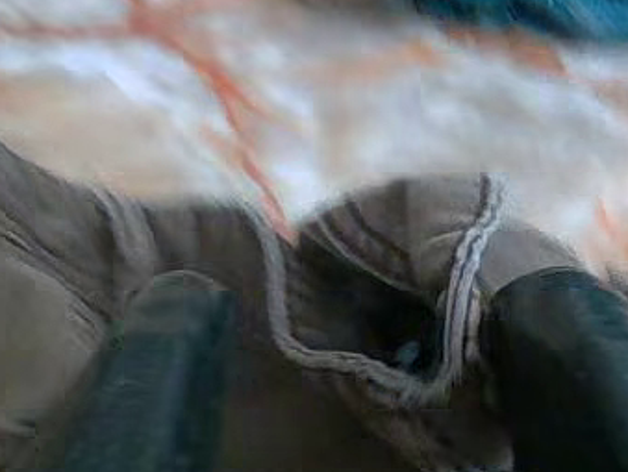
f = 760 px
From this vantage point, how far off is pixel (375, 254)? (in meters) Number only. 0.111
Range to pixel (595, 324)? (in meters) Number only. 0.077
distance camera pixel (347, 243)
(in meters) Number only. 0.116
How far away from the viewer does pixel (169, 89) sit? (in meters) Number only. 0.359
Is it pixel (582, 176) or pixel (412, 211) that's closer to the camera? pixel (412, 211)
